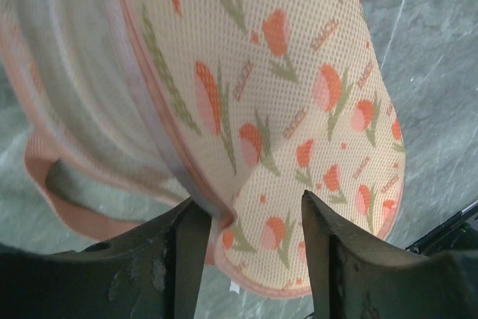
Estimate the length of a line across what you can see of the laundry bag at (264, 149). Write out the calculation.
Actual span ~ 27.2 cm
Endpoints: (26, 149), (404, 149)
Span in the image = 404 - 26 = 378 px
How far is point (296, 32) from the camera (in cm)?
15.4
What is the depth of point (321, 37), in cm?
16.5
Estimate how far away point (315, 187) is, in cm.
21.2
